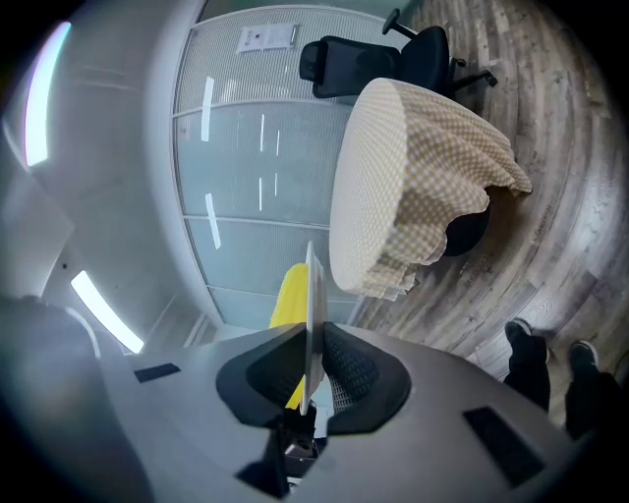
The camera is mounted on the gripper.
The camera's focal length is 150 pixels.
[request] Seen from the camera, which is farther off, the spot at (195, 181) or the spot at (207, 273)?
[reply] spot at (207, 273)
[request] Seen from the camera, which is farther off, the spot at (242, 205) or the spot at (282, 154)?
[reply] spot at (242, 205)
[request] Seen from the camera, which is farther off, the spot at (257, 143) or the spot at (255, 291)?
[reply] spot at (255, 291)
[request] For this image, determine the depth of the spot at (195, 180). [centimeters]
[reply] 107.7
